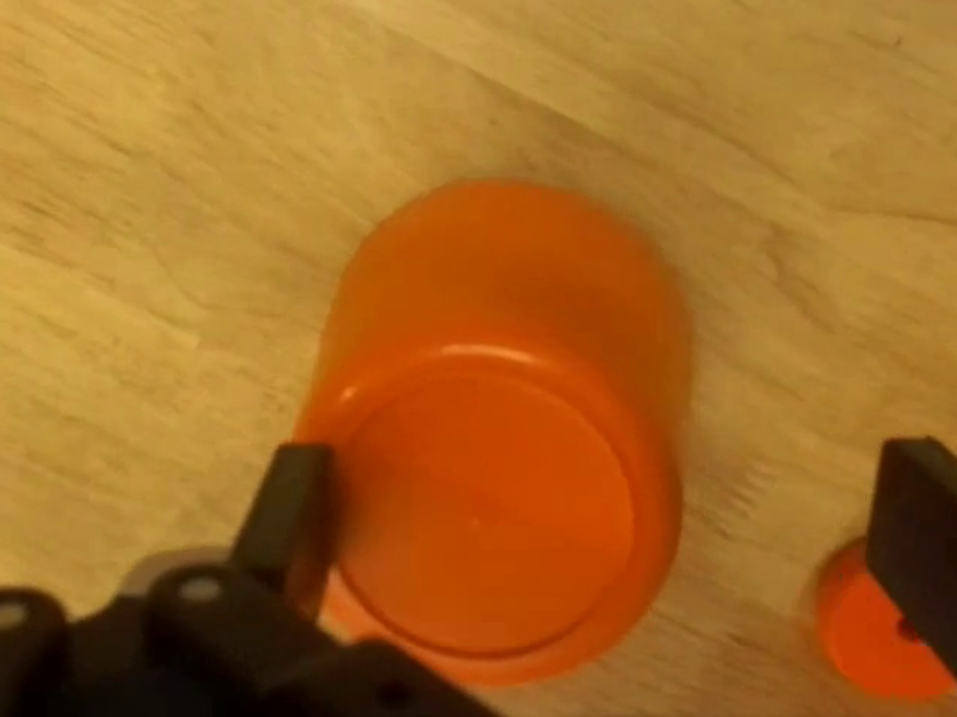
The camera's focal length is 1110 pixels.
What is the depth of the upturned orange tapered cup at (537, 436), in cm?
15.9
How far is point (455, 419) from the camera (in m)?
0.15
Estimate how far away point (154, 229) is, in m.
0.23
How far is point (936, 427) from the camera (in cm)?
23.6
